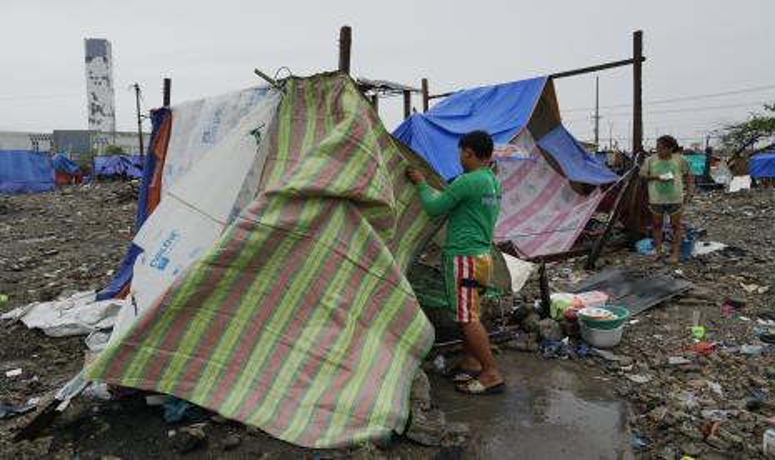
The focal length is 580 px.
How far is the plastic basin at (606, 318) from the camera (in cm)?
443.4
